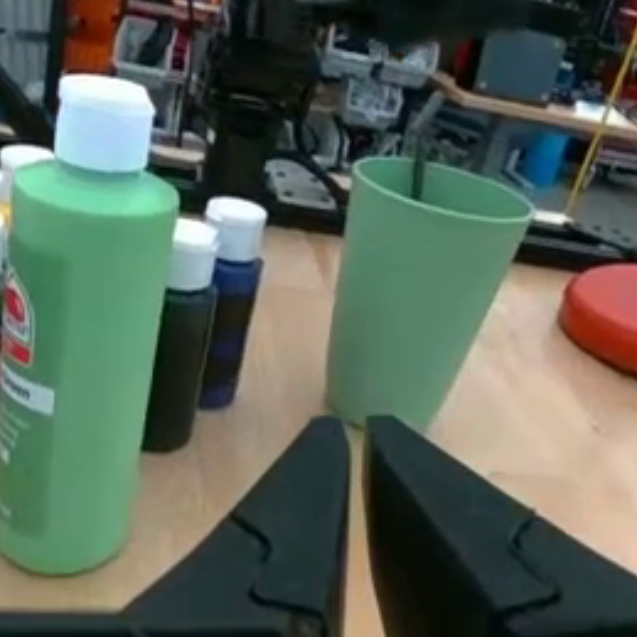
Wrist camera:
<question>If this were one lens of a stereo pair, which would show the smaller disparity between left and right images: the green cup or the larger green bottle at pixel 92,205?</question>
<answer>the green cup</answer>
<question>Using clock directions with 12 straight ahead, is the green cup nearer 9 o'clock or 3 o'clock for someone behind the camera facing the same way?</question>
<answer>3 o'clock</answer>
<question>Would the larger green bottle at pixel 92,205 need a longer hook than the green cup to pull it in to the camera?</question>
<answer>no</answer>
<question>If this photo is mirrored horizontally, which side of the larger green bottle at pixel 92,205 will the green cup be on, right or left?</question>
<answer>left</answer>
